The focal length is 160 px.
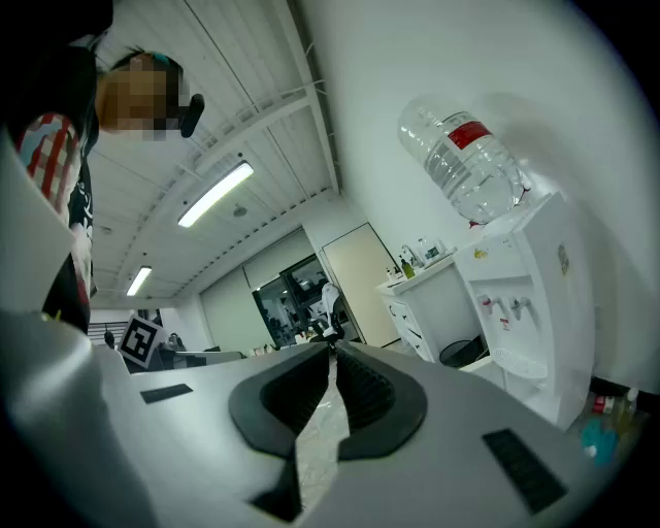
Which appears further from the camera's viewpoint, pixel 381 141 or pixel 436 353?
pixel 381 141

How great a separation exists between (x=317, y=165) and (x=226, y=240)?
2353mm

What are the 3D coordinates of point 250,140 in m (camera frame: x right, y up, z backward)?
(-1.010, 1.541, -1.535)

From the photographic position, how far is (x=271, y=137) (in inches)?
64.68

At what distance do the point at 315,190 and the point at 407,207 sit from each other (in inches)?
89.29

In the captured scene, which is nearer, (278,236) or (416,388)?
(416,388)

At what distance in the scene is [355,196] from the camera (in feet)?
8.14

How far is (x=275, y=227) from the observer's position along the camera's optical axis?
10.328ft

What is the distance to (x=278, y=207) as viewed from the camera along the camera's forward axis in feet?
9.65

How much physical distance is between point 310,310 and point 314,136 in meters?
2.93

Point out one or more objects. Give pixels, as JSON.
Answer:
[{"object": "dispenser", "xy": [526, 299]}]

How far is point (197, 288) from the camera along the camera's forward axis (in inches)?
127.79

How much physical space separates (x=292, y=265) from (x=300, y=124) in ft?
7.98

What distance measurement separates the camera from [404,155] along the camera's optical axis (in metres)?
0.87

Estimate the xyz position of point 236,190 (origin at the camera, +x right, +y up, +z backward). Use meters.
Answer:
(-1.456, 1.134, -2.084)

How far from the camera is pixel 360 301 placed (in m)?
2.18

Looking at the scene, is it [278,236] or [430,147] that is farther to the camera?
[278,236]

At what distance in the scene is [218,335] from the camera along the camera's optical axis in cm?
305.9
